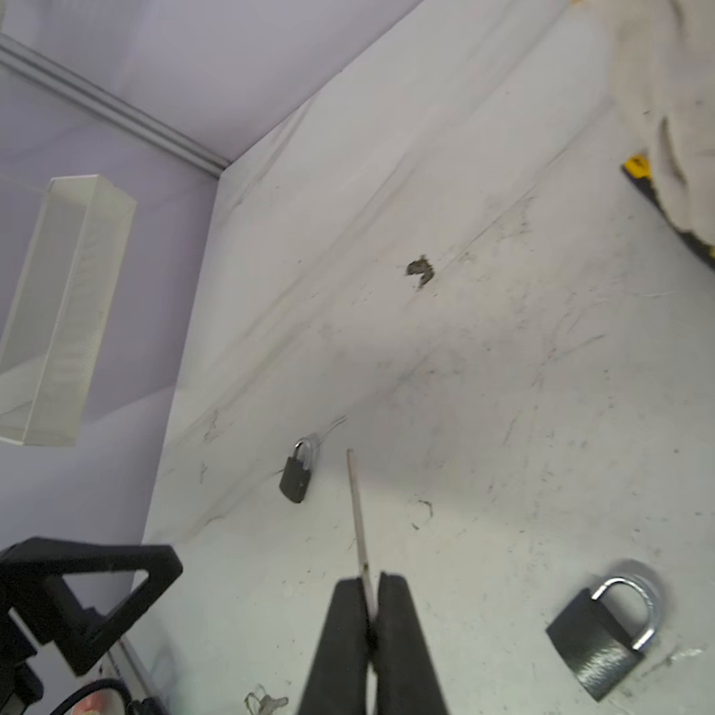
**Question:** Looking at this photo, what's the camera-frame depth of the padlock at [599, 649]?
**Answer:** 0.199 meters.

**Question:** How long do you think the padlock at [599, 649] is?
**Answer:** 0.049 meters.

